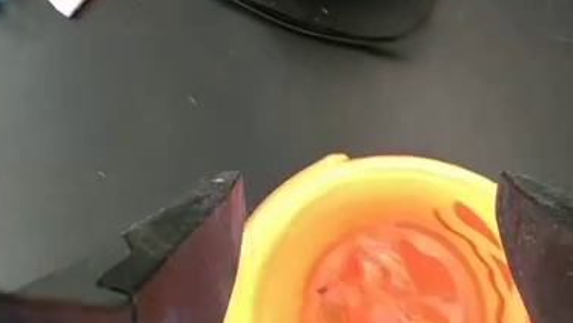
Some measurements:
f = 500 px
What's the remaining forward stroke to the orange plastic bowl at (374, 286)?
0.140 m

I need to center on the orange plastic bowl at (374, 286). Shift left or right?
Right

